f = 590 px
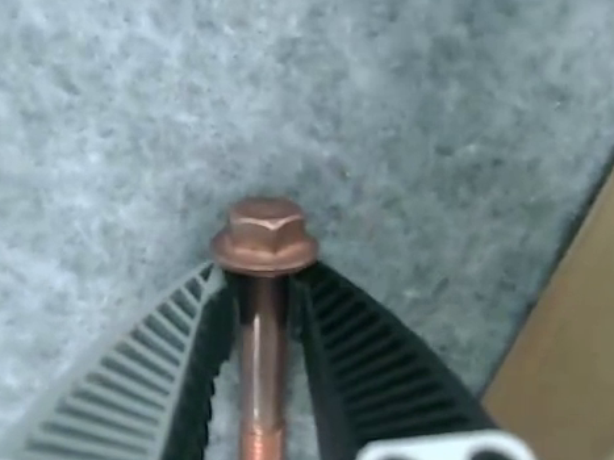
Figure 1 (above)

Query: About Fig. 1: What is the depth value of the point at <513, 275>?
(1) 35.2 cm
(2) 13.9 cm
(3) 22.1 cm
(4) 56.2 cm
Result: 2
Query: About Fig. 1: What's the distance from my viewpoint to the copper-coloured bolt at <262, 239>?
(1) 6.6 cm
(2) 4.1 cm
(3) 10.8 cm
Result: 3
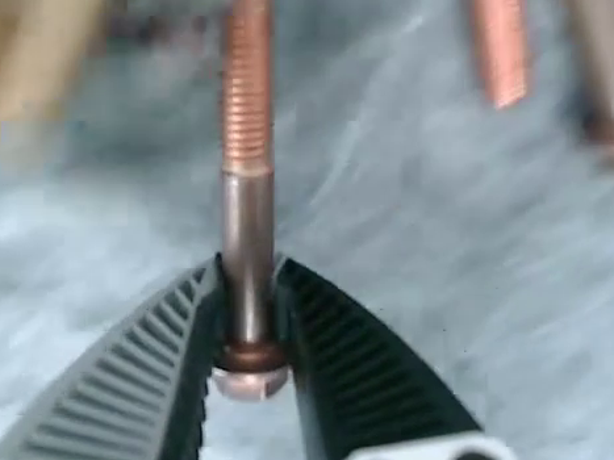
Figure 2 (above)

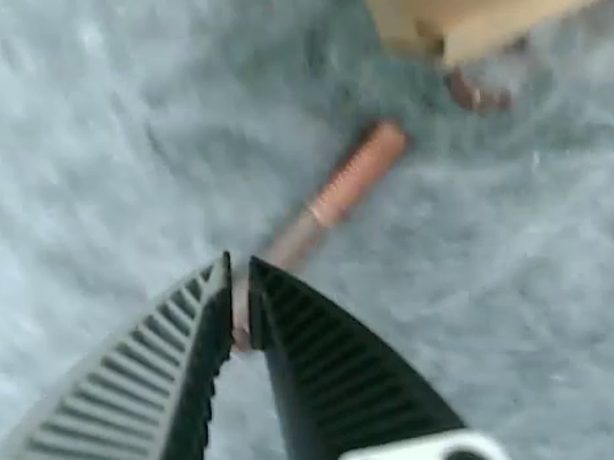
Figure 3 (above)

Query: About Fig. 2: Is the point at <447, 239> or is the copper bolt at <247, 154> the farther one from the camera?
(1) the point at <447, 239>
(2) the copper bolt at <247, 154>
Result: 1
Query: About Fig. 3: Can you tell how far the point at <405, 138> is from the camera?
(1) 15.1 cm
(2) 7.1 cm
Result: 1
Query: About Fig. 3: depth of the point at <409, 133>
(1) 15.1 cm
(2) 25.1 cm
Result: 1
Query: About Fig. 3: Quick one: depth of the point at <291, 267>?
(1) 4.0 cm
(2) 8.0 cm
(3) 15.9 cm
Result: 3
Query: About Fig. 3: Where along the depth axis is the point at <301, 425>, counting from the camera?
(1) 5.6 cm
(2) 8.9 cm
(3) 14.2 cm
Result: 2
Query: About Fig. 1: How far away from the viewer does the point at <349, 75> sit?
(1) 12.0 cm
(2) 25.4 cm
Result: 1
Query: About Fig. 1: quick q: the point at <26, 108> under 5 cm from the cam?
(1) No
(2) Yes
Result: 1
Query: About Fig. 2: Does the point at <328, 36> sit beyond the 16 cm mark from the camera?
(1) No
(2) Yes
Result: 1
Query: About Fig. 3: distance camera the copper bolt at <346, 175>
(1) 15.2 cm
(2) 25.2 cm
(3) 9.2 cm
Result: 1
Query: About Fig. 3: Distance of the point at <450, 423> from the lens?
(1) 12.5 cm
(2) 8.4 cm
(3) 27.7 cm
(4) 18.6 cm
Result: 2
